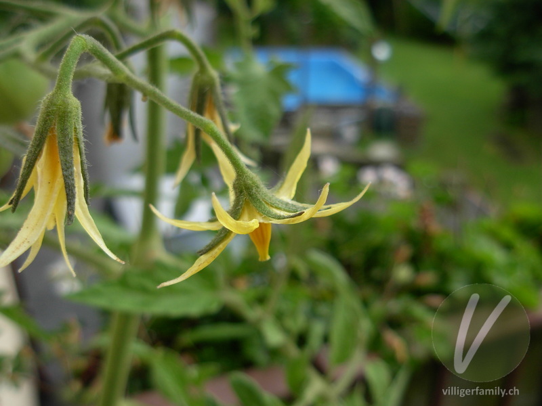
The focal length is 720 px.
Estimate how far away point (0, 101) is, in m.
0.121
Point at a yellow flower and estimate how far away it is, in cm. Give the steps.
Location: (255, 210)
Endpoints: (159, 285), (366, 188)
Size in the image = √((366 − 159)² + (285 − 188)²) = 229 px
Actual size ≈ 3.1 cm
Distance = focal length × actual size / size in the image = 720 × 3.1 / 229 = 9.7 cm
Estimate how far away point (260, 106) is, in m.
0.158
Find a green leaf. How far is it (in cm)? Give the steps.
Location: (154, 298)
Endpoints: (68, 295), (219, 296)
Size in the image = √((219 − 68)² + (296 − 295)²) = 151 px
Actual size ≈ 3.0 cm
Distance = focal length × actual size / size in the image = 720 × 3.0 / 151 = 14.3 cm
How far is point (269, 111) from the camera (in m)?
0.156
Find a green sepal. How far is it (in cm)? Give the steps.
Location: (67, 151)
Endpoints: (68, 99), (68, 224)
Size in the image = 224 − 99 = 125 px
Actual size ≈ 1.6 cm
Distance = focal length × actual size / size in the image = 720 × 1.6 / 125 = 9.2 cm
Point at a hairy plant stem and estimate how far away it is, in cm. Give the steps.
Location: (148, 92)
Endpoints: (70, 44), (255, 177)
Size in the image = √((255 − 70)² + (177 − 44)²) = 228 px
Actual size ≈ 2.9 cm
Distance = focal length × actual size / size in the image = 720 × 2.9 / 228 = 9.2 cm
